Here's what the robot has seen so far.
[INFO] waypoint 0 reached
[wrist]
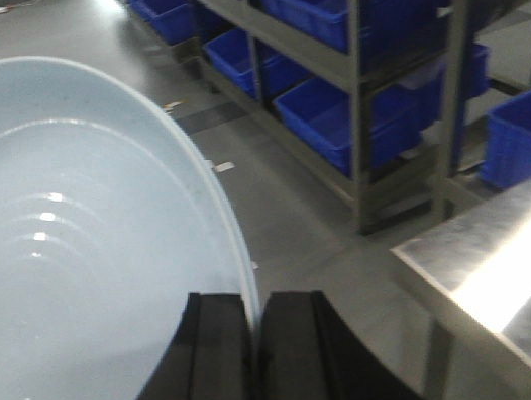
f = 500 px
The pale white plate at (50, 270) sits 16.4 centimetres from the camera.
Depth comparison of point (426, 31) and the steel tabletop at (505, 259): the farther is point (426, 31).
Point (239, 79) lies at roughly 204.7 centimetres from the camera.
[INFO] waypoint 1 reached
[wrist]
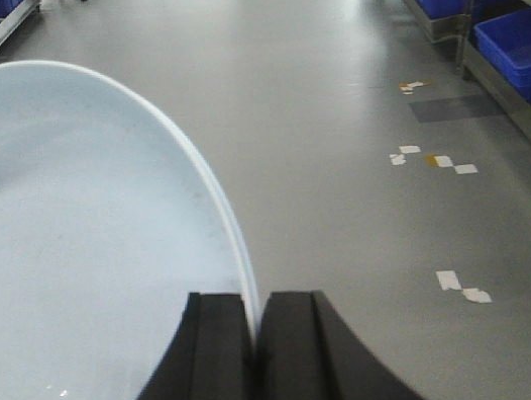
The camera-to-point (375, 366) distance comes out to 8.6 centimetres.
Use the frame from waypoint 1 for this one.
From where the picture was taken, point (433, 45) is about 248.8 centimetres away.
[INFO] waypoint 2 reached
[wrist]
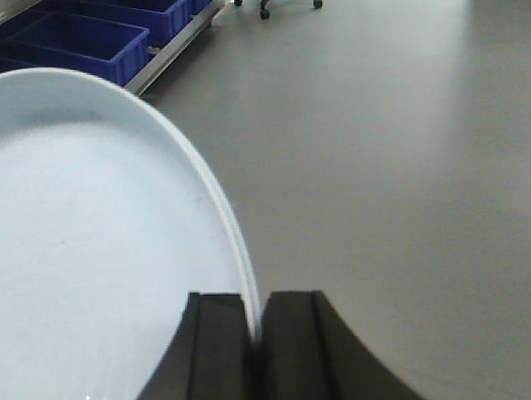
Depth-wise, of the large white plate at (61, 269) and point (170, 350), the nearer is point (170, 350).
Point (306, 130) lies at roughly 207.3 centimetres from the camera.
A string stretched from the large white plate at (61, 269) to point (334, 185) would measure 162.0 centimetres.
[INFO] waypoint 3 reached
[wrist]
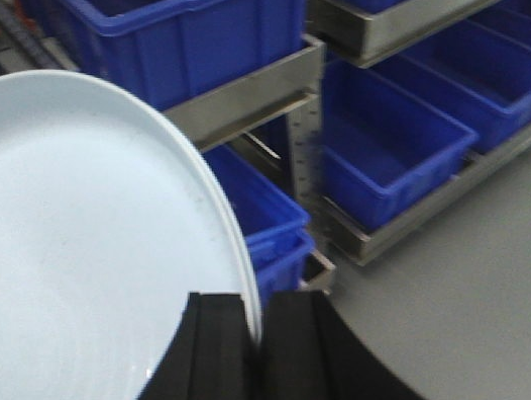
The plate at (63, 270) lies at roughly 20.7 centimetres from the camera.
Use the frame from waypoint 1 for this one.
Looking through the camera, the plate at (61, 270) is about 17.7 centimetres away.
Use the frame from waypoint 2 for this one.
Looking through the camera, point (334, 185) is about 176.1 centimetres away.
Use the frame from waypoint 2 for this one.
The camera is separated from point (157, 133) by 16.1 centimetres.
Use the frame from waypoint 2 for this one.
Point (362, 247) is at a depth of 150.1 centimetres.
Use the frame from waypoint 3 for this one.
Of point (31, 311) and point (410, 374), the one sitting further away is point (410, 374).
